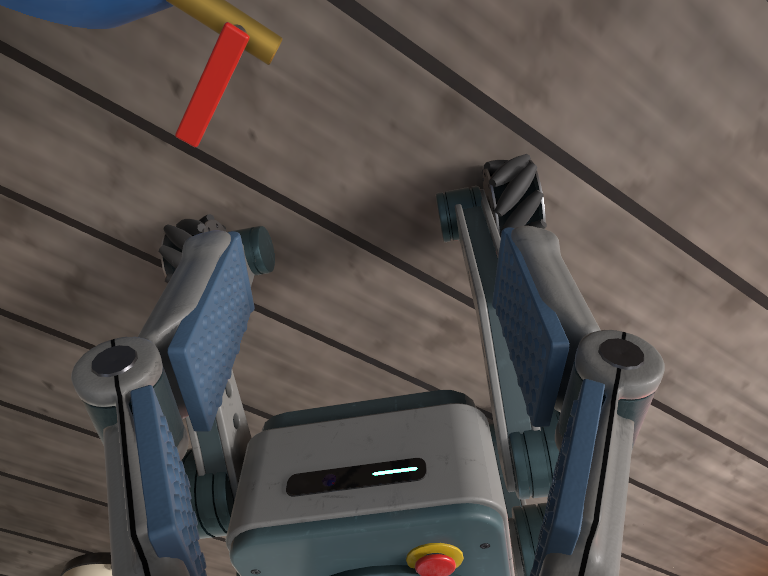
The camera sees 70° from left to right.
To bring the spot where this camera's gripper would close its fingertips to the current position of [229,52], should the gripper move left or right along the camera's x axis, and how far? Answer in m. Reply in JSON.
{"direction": "left", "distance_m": 0.092}

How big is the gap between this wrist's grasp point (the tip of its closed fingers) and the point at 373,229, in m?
0.60

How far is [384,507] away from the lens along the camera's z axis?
437 millimetres

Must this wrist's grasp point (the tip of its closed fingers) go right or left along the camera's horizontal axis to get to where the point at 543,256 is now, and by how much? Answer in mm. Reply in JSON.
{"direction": "right", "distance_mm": 39}

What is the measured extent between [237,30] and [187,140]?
8.2cm

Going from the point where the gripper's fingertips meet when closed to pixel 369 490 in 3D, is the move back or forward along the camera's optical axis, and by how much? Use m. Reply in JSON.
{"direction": "forward", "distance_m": 0.315}

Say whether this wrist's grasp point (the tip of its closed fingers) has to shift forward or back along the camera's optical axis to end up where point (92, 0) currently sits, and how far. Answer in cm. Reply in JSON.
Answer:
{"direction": "forward", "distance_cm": 18.3}

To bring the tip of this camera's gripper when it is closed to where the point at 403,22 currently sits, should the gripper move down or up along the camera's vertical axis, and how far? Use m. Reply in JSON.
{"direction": "up", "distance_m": 0.280}

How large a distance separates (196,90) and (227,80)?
0.071 feet

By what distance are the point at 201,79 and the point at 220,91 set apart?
13mm

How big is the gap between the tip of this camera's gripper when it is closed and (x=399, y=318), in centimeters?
68.6

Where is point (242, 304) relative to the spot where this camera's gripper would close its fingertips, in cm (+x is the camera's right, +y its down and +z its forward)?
(-3.3, 0.3, 0.4)

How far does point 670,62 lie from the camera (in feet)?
1.98

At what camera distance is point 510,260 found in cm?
12.8

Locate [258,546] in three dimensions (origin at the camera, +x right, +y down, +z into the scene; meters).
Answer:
(-0.102, 0.209, 0.444)

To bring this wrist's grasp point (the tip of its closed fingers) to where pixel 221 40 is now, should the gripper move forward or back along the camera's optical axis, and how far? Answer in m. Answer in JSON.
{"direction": "forward", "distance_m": 0.197}

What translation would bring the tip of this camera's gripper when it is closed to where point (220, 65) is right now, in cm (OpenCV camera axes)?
(-9.9, -14.0, 20.6)

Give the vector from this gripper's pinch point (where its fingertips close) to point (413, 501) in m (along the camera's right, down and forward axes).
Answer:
(0.026, 0.169, 0.299)

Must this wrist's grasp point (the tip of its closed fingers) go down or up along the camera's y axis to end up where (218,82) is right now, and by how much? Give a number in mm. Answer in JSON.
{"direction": "up", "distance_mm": 131}

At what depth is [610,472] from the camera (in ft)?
0.28
